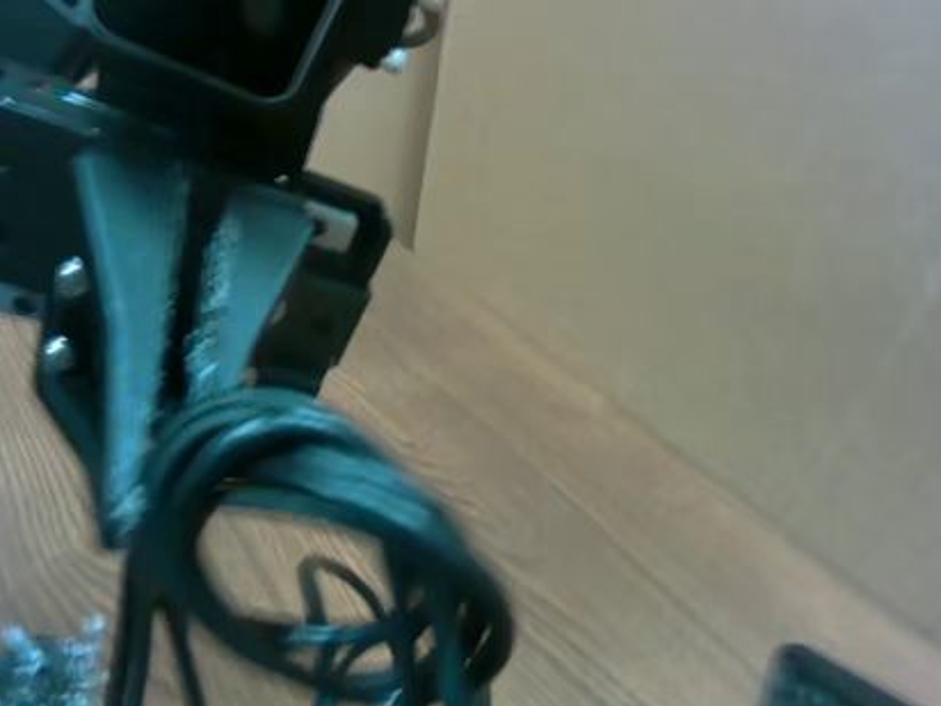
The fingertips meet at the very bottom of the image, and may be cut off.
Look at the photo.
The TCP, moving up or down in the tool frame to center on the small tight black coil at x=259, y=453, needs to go 22 millimetres up.
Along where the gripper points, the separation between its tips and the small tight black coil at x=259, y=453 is 21 millimetres.
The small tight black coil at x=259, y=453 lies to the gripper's left.
